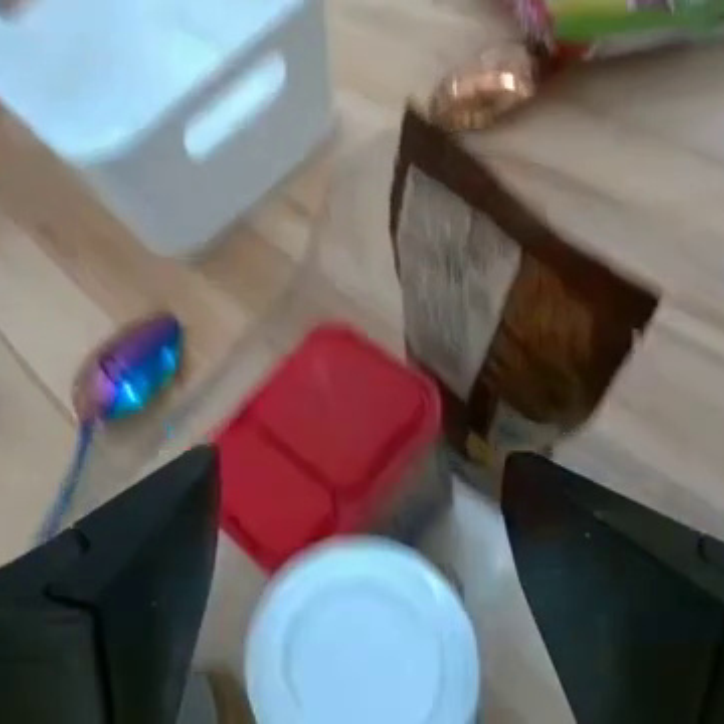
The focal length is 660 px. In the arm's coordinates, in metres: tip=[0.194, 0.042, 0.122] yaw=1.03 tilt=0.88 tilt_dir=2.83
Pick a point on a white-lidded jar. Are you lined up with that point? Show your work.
White-lidded jar: at (360, 642)
Where the gripper would land if lowered straight down: (441, 601)
Error right in the picture ≈ -0.007 m
Error up in the picture ≈ -0.023 m
Picture right, in the arm's axes = (cos(yaw), sin(yaw)) = (cos(1.03), sin(1.03)) = (0.515, 0.857)
Picture up, in the arm's axes = (-sin(yaw), cos(yaw)) = (-0.857, 0.515)
Move = error right × picture right + error up × picture up = -0.007 × (0.515, 0.857) + (-0.023) × (-0.857, 0.515) = (0.016, -0.018) m
Goal = tip + move = (0.194, 0.042) + (0.016, -0.018) = (0.210, 0.024) m
Distance to move = √(0.016² + (-0.018)²) = 0.024 m
Lined up (within 0.02 m)? 0.024 ≥ 0.02, so no
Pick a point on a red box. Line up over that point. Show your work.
Red box: at (328, 451)
Where the gripper would land if lowered straight down: (441, 601)
Error right in the picture ≈ -0.019 m
Error up in the picture ≈ 0.025 m
Picture right, in the arm's axes = (cos(yaw), sin(yaw)) = (cos(1.03), sin(1.03)) = (0.515, 0.857)
Picture up, in the arm's axes = (-sin(yaw), cos(yaw)) = (-0.857, 0.515)
Move = error right × picture right + error up × picture up = -0.019 × (0.515, 0.857) + 0.025 × (-0.857, 0.515) = (-0.031, -0.003) m
Goal = tip + move = (0.194, 0.042) + (-0.031, -0.003) = (0.163, 0.039) m
Distance to move = √((-0.031)² + (-0.003)²) = 0.031 m
Already lined up (within 0.02 m)? 0.031 ≥ 0.02, so no
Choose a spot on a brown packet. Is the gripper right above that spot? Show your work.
Brown packet: at (511, 304)
Where the gripper would land if lowered straight down: (441, 601)
Error right in the picture ≈ 0.032 m
Error up in the picture ≈ 0.056 m
Picture right, in the arm's axes = (cos(yaw), sin(yaw)) = (cos(1.03), sin(1.03)) = (0.515, 0.857)
Picture up, in the arm's axes = (-sin(yaw), cos(yaw)) = (-0.857, 0.515)
Move = error right × picture right + error up × picture up = 0.032 × (0.515, 0.857) + 0.056 × (-0.857, 0.515) = (-0.032, 0.056) m
Goal = tip + move = (0.194, 0.042) + (-0.032, 0.056) = (0.162, 0.098) m
Distance to move = √((-0.032)² + 0.056²) = 0.064 m
Lined up (within 0.02 m)? 0.064 ≥ 0.02, so no
